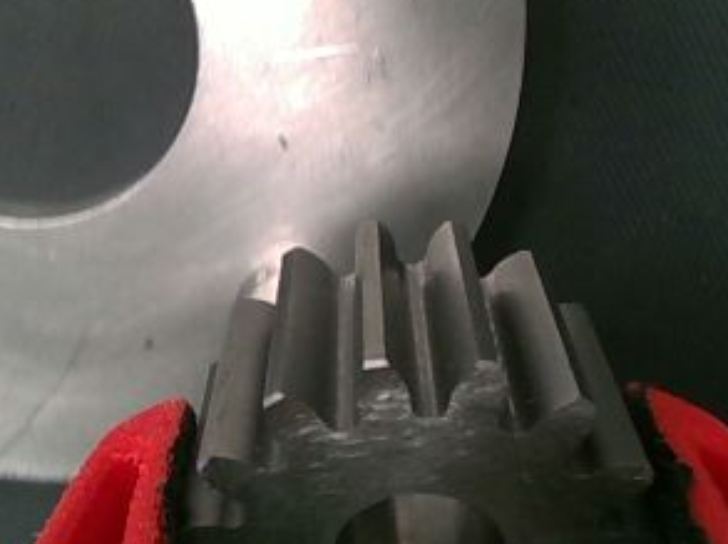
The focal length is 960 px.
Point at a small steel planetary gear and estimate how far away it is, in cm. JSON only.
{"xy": [423, 478], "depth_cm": 7.8}
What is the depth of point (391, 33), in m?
0.119
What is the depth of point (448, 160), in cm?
12.4
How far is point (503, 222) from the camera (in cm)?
13.4
